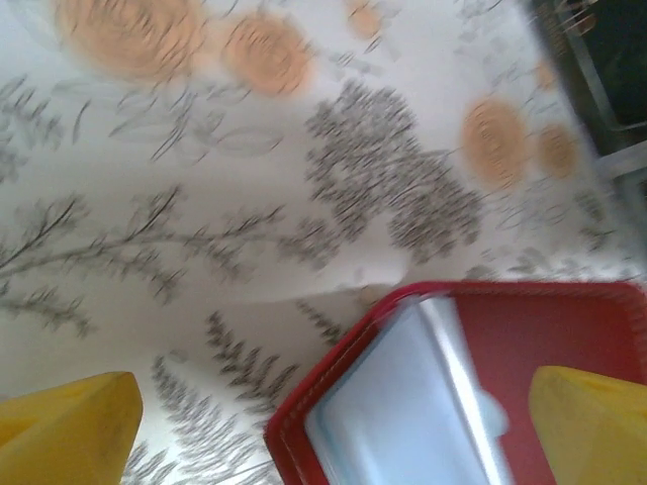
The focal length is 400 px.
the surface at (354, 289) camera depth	5.6 inches.
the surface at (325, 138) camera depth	5.5 inches.
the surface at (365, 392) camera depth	5.5 inches.
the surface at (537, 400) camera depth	3.3 inches.
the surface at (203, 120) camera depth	4.8 inches.
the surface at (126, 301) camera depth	4.4 inches.
